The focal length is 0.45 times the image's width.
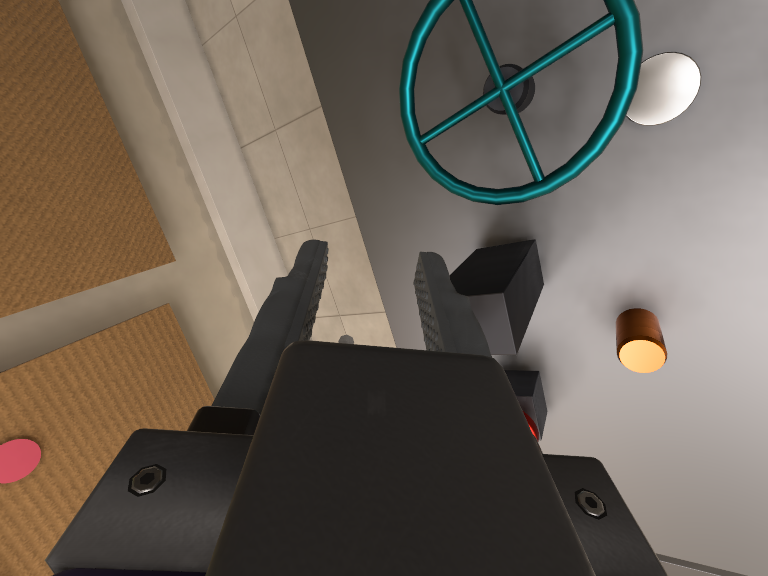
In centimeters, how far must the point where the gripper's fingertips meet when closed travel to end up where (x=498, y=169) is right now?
48.0

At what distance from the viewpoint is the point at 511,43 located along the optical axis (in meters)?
0.506

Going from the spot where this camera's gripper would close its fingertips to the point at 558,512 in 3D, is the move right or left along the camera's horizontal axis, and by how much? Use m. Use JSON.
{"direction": "right", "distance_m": 0.021}

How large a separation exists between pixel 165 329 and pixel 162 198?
639 mm

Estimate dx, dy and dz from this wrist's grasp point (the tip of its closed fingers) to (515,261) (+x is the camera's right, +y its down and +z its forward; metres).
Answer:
(0.186, -0.025, 0.331)

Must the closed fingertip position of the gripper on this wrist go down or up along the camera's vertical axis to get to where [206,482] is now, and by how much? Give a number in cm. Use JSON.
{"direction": "down", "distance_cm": 4.0}

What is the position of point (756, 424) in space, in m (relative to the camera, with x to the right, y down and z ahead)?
(0.543, 0.199, 0.530)

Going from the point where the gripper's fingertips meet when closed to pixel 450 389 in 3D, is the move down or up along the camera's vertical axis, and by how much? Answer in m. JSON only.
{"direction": "down", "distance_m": 0.024}

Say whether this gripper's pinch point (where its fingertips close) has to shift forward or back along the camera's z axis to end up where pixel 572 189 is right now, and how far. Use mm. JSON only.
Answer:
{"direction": "forward", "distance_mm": 367}

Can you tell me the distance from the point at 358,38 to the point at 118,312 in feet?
4.830

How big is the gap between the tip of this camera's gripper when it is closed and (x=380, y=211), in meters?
0.557

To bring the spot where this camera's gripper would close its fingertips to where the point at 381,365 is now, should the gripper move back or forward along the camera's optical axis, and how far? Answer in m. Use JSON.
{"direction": "back", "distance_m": 0.121}

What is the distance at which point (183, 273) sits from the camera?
1734mm

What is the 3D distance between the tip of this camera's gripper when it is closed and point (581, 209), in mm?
487

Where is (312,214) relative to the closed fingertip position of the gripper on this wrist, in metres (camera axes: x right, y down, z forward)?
(-0.360, -0.364, 1.690)

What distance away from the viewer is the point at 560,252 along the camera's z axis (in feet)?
1.885

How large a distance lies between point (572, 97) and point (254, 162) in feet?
5.762

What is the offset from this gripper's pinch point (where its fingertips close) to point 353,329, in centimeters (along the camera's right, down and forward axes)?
(-16.4, 24.2, 184.8)

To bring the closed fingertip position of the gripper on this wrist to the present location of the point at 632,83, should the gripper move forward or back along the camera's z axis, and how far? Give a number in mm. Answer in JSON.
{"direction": "forward", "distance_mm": 180}

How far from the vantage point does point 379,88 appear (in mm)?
620
